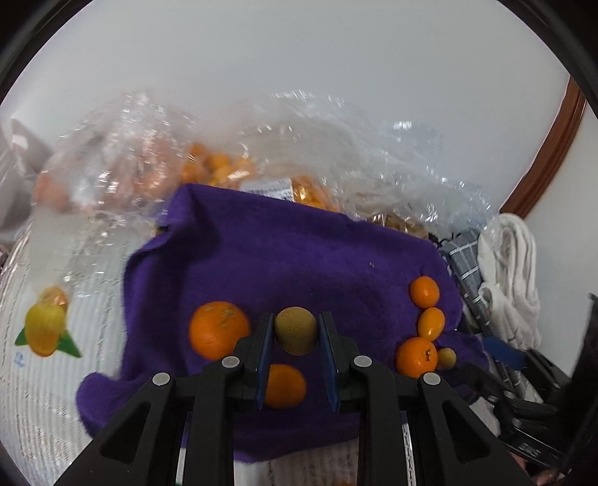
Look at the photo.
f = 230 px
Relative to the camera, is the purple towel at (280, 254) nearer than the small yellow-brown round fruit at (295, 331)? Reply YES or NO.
NO.

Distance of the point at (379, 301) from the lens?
0.229 m.

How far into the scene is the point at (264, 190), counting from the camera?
0.231 m.

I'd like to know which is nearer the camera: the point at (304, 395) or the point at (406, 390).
The point at (406, 390).

